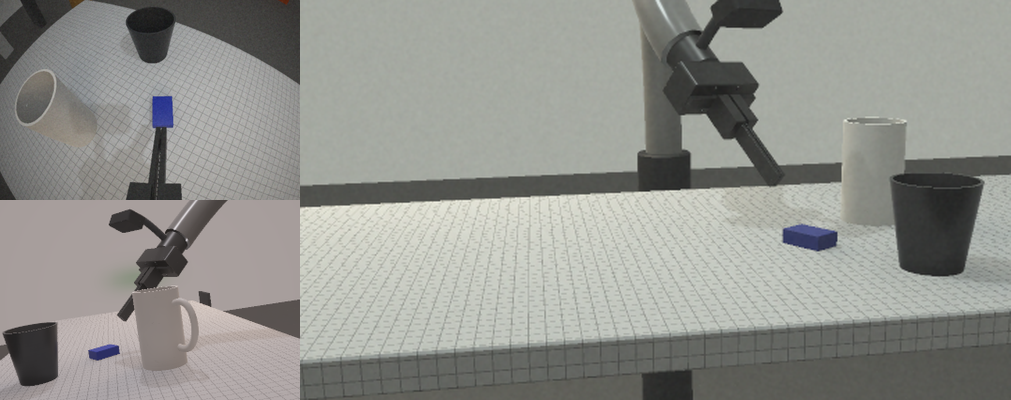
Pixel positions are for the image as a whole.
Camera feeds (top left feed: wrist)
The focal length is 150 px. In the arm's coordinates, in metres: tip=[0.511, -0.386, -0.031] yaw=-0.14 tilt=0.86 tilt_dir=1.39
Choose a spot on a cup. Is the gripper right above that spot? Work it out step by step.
Cup: pixel (150, 23)
Spot straight below the gripper: (162, 142)
Gap right in the image ≈ -0.026 m
Gap up in the image ≈ 0.203 m
Image right, in the arm's axes = (cos(yaw), sin(yaw)) = (cos(-0.14), sin(-0.14)) = (0.990, -0.140)
Image up, in the arm's axes = (-sin(yaw), cos(yaw)) = (0.140, 0.990)
Move = gap right × image right + gap up × image up = -0.026 × (0.990, -0.140) + 0.203 × (0.140, 0.990) = (0.003, 0.205) m
New position = tip + move = (0.511, -0.386) + (0.003, 0.205) = (0.514, -0.181) m
Length of the move = √(0.003² + 0.205²) = 0.205 m
Lined up (within 0.02 m)? 0.205 ≥ 0.02, so no
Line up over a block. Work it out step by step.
Block: pixel (163, 111)
Spot straight below the gripper: (162, 142)
Gap right in the image ≈ 0.001 m
Gap up in the image ≈ 0.043 m
Image right, in the arm's axes = (cos(yaw), sin(yaw)) = (cos(-0.14), sin(-0.14)) = (0.990, -0.140)
Image up, in the arm's axes = (-sin(yaw), cos(yaw)) = (0.140, 0.990)
Move = gap right × image right + gap up × image up = 0.001 × (0.990, -0.140) + 0.043 × (0.140, 0.990) = (0.007, 0.042) m
New position = tip + move = (0.511, -0.386) + (0.007, 0.042) = (0.518, -0.344) m
Length of the move = √(0.007² + 0.042²) = 0.043 m
Lined up before the move (within 0.02 m)? 0.043 ≥ 0.02, so no
